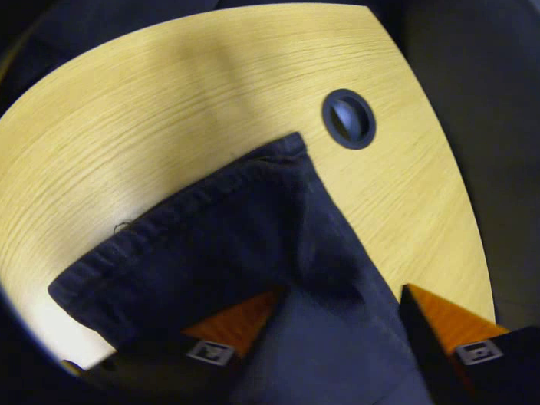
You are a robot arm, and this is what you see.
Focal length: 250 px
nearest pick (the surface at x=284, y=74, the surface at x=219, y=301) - the surface at x=219, y=301
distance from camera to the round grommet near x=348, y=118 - 18.0 cm
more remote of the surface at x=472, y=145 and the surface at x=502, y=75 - the surface at x=472, y=145
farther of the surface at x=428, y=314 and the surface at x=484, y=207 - the surface at x=484, y=207
